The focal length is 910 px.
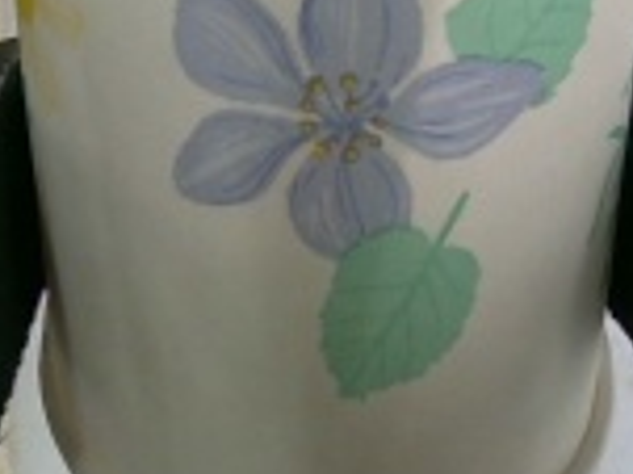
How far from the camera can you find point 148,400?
8.6 centimetres

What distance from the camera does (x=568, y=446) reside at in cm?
9.7

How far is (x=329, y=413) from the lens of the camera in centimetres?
8.3

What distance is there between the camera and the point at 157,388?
0.085m

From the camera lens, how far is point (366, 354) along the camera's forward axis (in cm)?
8.0

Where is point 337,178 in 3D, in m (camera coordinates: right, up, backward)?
(0.002, 0.005, -0.072)

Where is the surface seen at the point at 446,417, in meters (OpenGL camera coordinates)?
(0.011, -0.016, -0.085)

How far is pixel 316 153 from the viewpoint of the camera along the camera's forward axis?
0.231 feet

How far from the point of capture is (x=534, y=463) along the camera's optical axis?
94 mm

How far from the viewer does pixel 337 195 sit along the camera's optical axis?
0.237 feet

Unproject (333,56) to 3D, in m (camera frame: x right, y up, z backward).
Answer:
(0.001, 0.013, -0.067)

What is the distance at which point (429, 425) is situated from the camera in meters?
0.085
